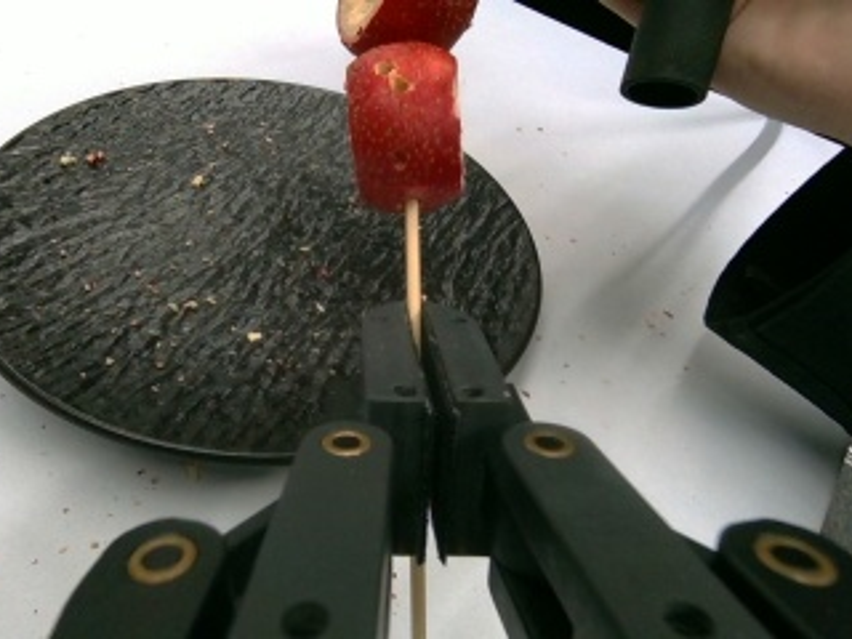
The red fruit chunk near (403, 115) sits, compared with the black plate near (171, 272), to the right in the photo.
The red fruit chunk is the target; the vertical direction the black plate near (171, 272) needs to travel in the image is up.
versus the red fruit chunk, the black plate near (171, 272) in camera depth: farther
